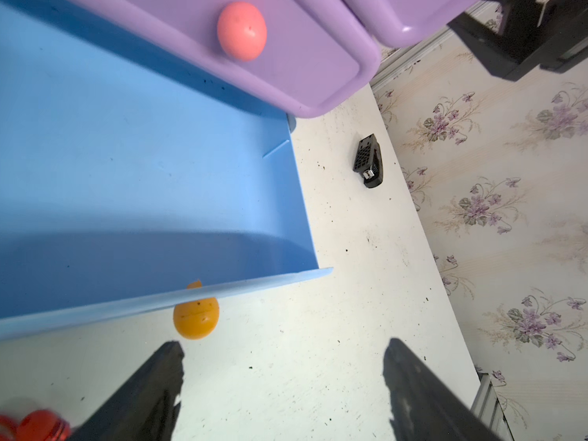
Q: Find how much the purple drawer at (319, 60) is above or below the end effector axis, per the wrist camera.
A: 0.088 metres up.
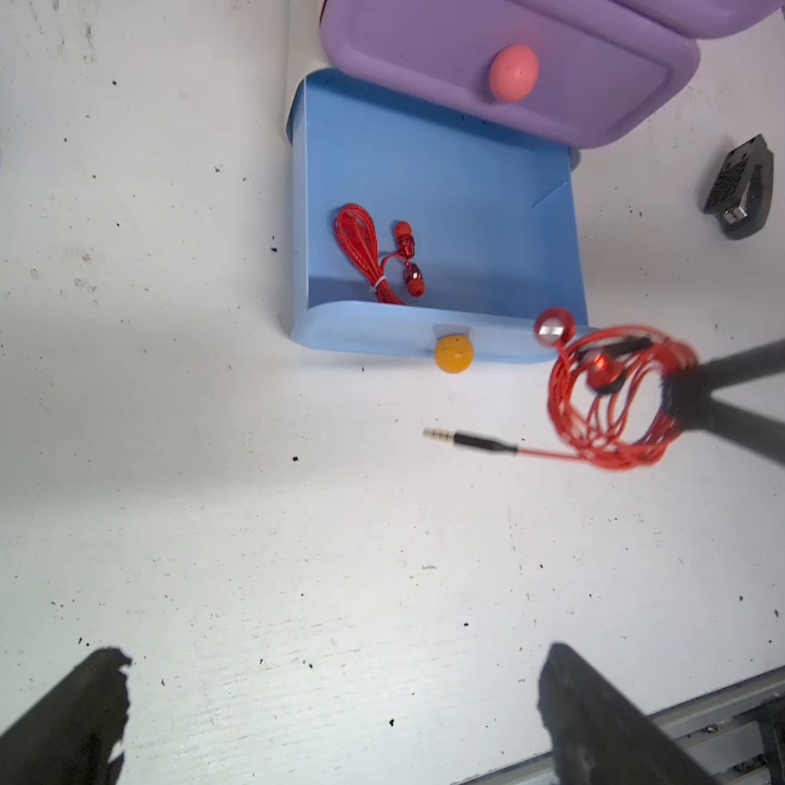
Q: Find how much the purple drawer at (422, 47) is above or below the end effector axis, per the wrist camera.
A: 0.134 metres up.
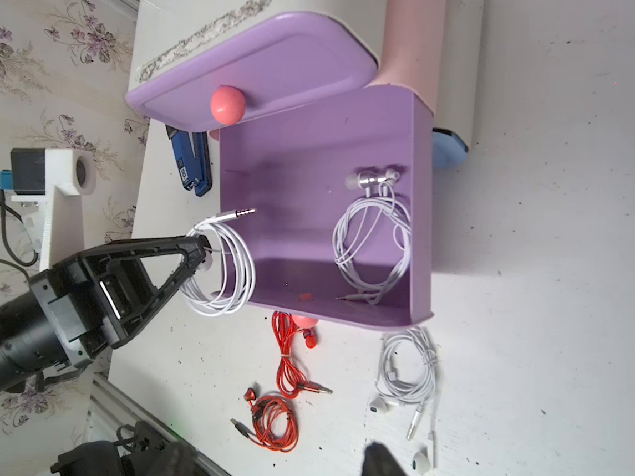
Q: Find how much the pink knob at (226, 103) is above or below the end effector axis, per the wrist camera.
A: 0.059 metres up.
